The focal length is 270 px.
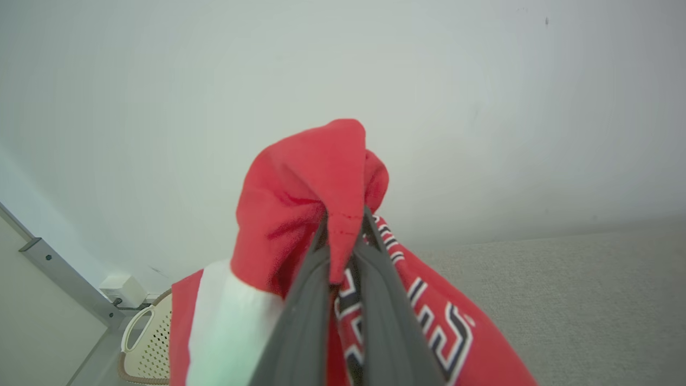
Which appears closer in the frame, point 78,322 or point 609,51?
point 609,51

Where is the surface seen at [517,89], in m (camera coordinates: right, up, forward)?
(0.217, 0.130, 0.324)

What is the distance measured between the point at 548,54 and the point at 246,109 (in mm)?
389

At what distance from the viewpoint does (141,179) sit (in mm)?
450

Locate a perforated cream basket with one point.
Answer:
[148, 346]

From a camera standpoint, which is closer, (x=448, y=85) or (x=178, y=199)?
(x=448, y=85)

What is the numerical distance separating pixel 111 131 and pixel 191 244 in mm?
238

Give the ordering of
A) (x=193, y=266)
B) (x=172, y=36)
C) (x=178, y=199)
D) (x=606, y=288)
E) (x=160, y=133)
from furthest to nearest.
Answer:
1. (x=193, y=266)
2. (x=178, y=199)
3. (x=160, y=133)
4. (x=172, y=36)
5. (x=606, y=288)

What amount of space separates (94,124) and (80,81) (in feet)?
0.224

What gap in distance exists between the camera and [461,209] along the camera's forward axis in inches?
16.48

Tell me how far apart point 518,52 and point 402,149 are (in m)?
0.178

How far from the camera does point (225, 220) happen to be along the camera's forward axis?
0.475 m

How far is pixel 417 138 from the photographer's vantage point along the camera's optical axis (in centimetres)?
36.8

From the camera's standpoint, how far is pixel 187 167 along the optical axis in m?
0.428

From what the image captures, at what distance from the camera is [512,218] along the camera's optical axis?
418mm

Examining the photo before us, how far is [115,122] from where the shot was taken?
1.309 ft

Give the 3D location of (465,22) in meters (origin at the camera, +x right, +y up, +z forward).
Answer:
(0.140, 0.196, 0.294)

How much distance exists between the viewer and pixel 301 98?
35.6 centimetres
